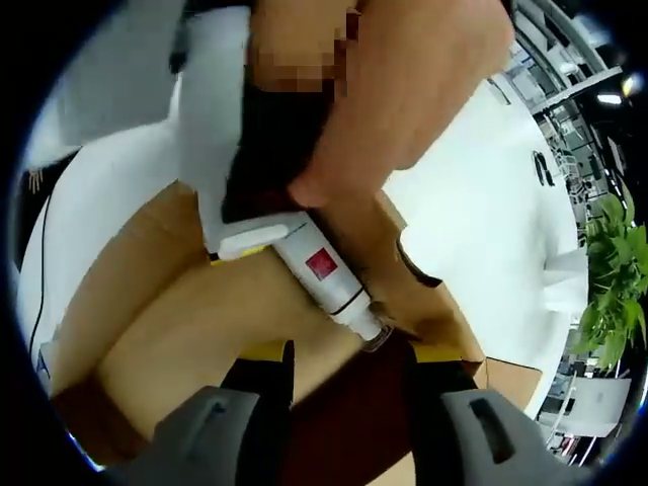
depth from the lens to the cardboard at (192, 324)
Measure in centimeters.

12.2 centimeters.

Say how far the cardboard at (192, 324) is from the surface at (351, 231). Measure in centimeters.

13.1 centimeters.

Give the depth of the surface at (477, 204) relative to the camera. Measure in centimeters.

24.1 centimeters.

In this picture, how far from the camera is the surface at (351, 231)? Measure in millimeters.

110 millimeters.

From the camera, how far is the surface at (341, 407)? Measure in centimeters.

12.4 centimeters.

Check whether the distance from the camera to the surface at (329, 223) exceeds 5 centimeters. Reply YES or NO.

YES.

